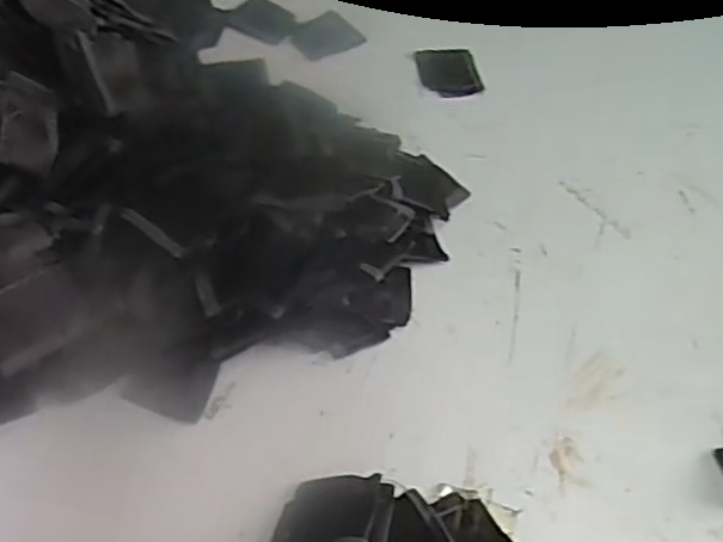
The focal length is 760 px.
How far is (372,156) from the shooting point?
47.9cm

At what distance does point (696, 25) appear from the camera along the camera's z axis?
0.650m

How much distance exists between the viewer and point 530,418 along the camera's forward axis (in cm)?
43.6

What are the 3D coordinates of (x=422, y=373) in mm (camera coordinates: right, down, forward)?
(36, 61, 448)

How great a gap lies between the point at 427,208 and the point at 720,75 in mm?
311

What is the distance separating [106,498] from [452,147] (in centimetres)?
33.4

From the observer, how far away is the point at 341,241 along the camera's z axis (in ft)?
1.494

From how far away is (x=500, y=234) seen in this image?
52.0 cm

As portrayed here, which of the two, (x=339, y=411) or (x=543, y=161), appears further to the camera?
(x=543, y=161)

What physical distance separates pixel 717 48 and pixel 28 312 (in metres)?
0.577

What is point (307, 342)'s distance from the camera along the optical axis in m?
0.452

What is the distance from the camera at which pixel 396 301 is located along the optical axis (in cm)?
47.4

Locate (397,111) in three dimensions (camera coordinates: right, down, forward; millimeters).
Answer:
(28, -124, 585)

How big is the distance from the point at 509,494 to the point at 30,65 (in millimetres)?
371

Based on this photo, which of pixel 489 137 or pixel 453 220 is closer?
pixel 453 220

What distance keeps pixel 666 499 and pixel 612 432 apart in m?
0.045

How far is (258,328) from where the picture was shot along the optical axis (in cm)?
42.5

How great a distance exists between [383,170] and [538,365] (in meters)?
0.155

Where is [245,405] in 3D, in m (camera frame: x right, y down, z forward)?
(-0.066, 0.077, 0.433)

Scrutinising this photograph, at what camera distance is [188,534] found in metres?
0.389

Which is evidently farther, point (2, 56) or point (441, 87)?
point (441, 87)

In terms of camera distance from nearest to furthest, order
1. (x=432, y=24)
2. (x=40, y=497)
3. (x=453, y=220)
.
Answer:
(x=40, y=497), (x=453, y=220), (x=432, y=24)

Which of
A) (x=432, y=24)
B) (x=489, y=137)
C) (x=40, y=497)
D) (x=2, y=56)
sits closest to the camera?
(x=40, y=497)
